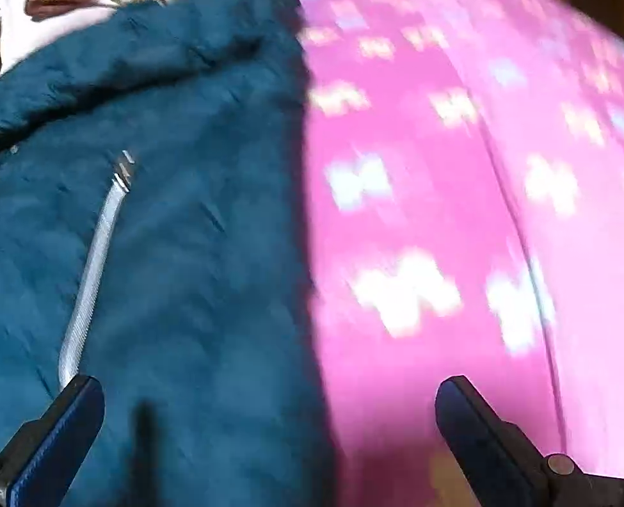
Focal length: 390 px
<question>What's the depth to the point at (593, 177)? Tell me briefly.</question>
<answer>The camera is 0.206m from the point at (593, 177).</answer>
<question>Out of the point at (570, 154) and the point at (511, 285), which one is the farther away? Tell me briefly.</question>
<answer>the point at (570, 154)</answer>
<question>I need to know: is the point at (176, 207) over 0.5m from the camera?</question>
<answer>No.</answer>
